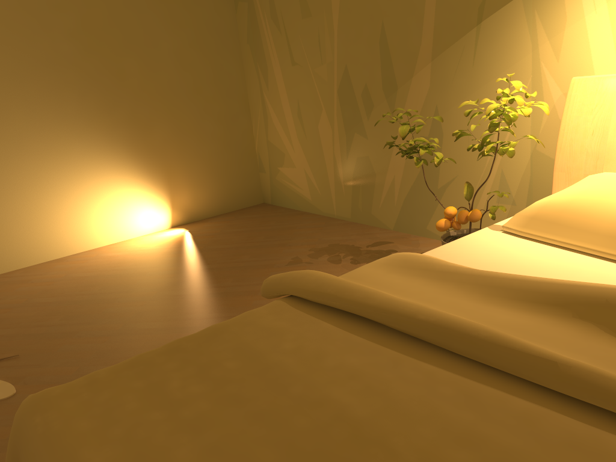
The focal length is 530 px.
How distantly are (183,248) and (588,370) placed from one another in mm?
3069

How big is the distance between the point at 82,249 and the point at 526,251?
3.20 m

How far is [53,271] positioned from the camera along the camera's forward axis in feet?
11.6

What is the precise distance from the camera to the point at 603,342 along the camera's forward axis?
112 centimetres

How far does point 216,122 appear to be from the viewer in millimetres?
4394

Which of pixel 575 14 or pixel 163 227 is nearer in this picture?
pixel 575 14

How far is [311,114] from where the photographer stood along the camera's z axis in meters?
3.89

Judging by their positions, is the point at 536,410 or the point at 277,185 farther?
the point at 277,185

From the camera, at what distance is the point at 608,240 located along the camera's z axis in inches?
64.3

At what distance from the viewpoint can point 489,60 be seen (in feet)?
8.61

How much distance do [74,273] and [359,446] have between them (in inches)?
118

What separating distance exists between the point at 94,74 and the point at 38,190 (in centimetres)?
90

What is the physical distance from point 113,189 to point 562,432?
3684 mm

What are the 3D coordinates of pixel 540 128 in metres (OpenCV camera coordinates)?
(1.09, -0.48, 2.50)

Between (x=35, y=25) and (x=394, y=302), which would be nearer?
(x=394, y=302)

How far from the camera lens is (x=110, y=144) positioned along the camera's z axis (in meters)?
3.92

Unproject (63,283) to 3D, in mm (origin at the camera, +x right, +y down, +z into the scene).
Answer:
(-1497, 322, 3266)

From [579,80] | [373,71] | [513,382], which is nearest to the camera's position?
[513,382]

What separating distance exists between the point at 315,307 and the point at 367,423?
54cm

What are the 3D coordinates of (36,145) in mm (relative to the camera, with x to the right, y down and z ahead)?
(-1849, -580, 3632)

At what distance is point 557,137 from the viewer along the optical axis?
96.4 inches

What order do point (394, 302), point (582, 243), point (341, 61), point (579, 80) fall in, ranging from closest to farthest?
1. point (394, 302)
2. point (582, 243)
3. point (579, 80)
4. point (341, 61)

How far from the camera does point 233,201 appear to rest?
181 inches
